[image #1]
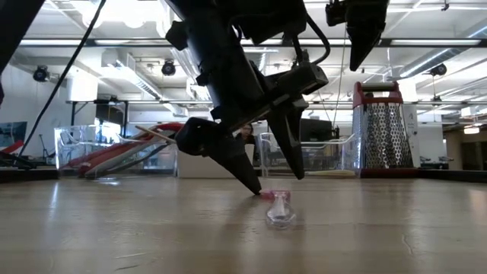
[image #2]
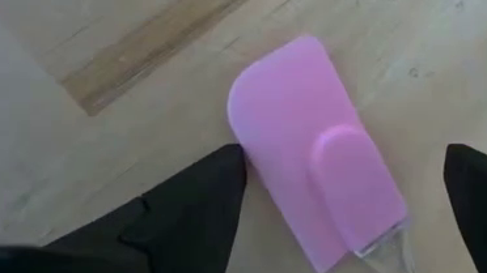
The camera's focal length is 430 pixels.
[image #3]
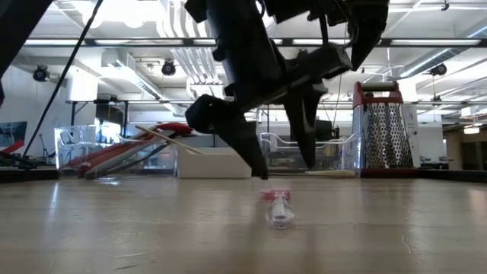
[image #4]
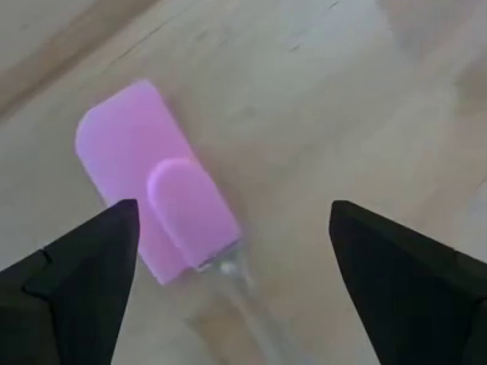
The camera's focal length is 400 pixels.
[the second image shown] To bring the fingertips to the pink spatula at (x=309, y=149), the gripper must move 0.4 in left, 0.0 in up and 0.2 in forward.
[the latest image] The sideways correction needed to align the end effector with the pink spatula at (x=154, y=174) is 1.0 in left.
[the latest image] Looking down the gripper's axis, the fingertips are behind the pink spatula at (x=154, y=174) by 0.6 in.
